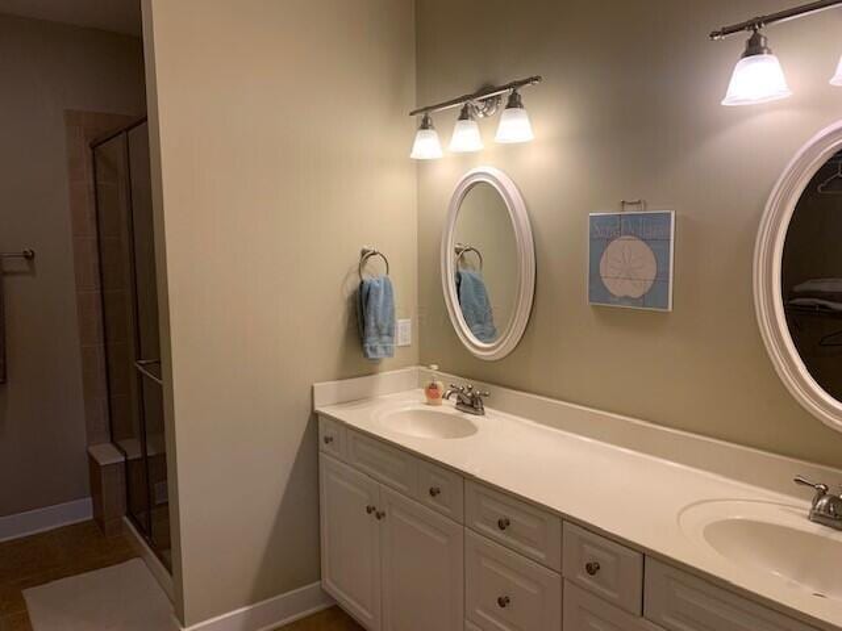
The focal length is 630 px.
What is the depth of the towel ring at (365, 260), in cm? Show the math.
Edge pixels: (363, 247), (363, 280)
True size ≈ 13.8 cm
Size in pixels = 280 - 247 = 33 px
Distance from the camera = focal length · true size / size in pixels = 630 · 13.8 / 33 = 263.5 cm
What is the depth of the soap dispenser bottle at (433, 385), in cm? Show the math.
Edge pixels: (434, 364), (434, 405)
True size ≈ 16.6 cm
Size in pixels = 405 - 364 = 41 px
Distance from the camera = focal length · true size / size in pixels = 630 · 16.6 / 41 = 255.1 cm
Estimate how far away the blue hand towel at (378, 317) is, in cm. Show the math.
Edge pixels: (374, 275), (381, 359)
True size ≈ 34.3 cm
Size in pixels = √((381 - 374)² + (359 - 275)²) = 84 px
Distance from the camera = focal length · true size / size in pixels = 630 · 34.3 / 84 = 257.2 cm
